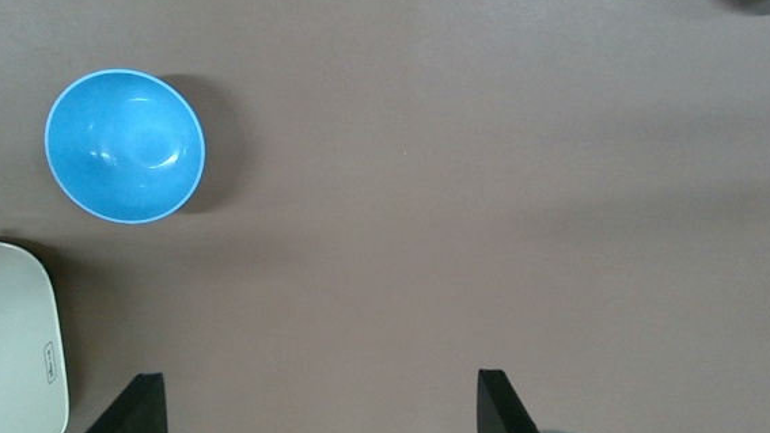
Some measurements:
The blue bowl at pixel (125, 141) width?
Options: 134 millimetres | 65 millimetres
134 millimetres
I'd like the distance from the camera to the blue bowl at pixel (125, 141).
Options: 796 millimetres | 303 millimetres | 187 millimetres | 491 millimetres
491 millimetres
